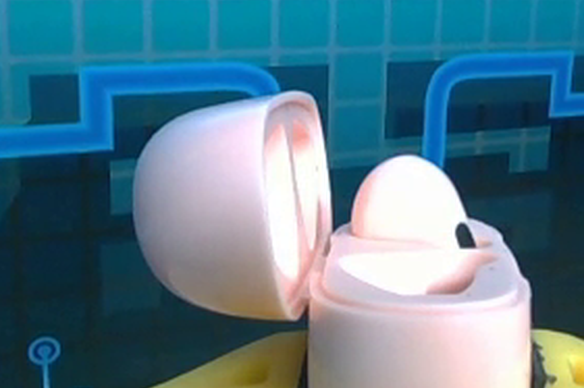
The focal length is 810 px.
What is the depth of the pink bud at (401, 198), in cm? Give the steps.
Actual size ≈ 1.2 cm
Opposite edges: (357, 193), (463, 205)
Size in pixels = sqrt((463 - 357)^2 + (205 - 193)^2) = 107 px
Depth = focal length * actual size / size in pixels = 810 * 1.2 / 107 = 9.1 cm
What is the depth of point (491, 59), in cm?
56.8
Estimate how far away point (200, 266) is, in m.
0.07
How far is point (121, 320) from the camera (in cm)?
49.3
